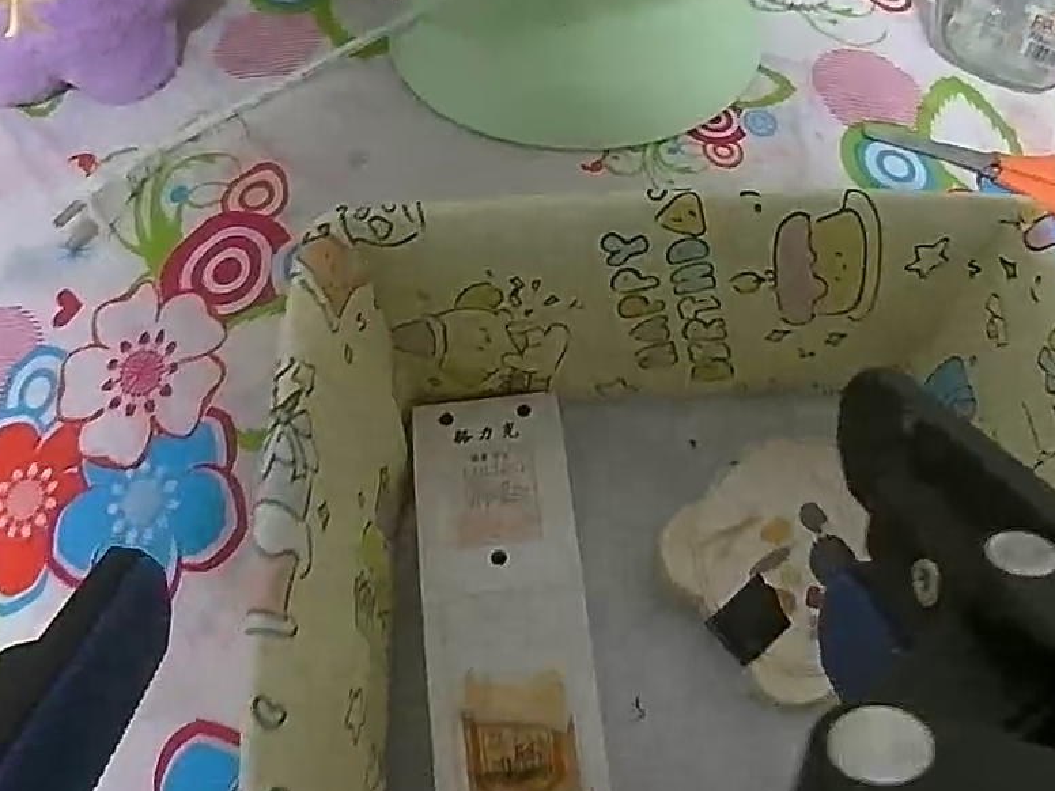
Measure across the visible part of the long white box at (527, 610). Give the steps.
True span ≈ 4.4 cm
Edge pixels: (422, 623), (588, 604)
Span in the image = sqrt((588 - 422)^2 + (623 - 604)^2) = 167 px
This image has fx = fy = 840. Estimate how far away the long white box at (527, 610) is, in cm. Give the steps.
Depth = focal length * true span / span in the image = 840 * 4.4 / 167 = 22.1 cm
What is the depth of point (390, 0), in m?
0.41
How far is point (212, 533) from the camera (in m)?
0.26
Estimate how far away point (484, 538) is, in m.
0.22
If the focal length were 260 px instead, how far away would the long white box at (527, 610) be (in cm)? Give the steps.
Depth = focal length * true span / span in the image = 260 * 4.4 / 167 = 6.9 cm
